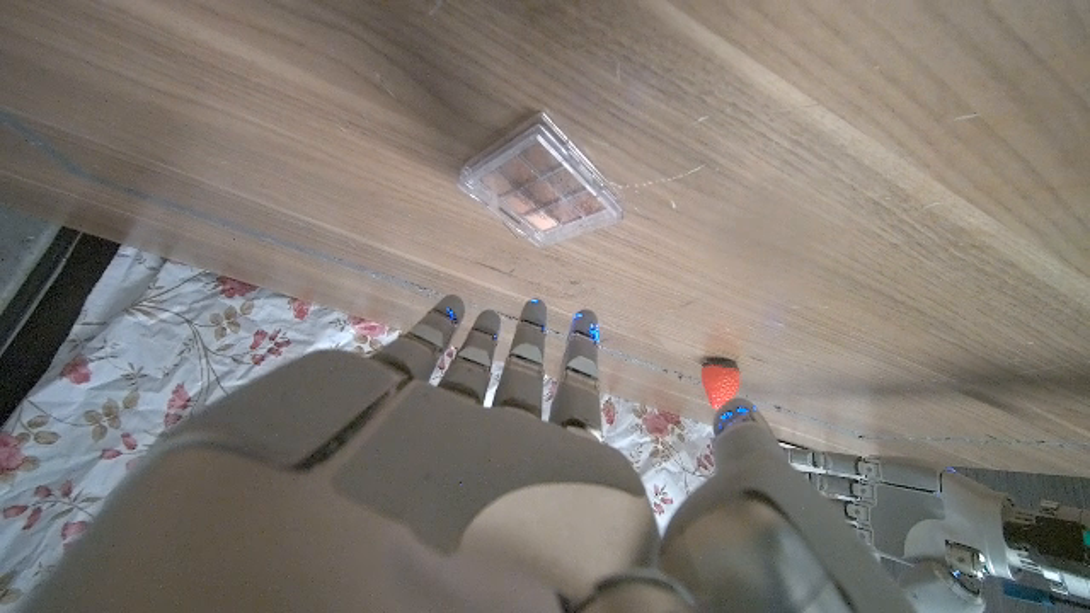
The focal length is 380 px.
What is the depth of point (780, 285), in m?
0.263
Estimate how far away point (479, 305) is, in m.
0.447
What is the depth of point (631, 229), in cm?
24.3
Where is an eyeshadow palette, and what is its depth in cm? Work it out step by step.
Pixel: (532, 177)
Edge pixels: (498, 145), (579, 232)
Size in pixels = √((579 - 498)² + (232 - 145)²) = 119 px
Real size ≈ 6.9 cm
Distance = focal length × real size / size in pixels = 380 × 6.9 / 119 = 22.0 cm
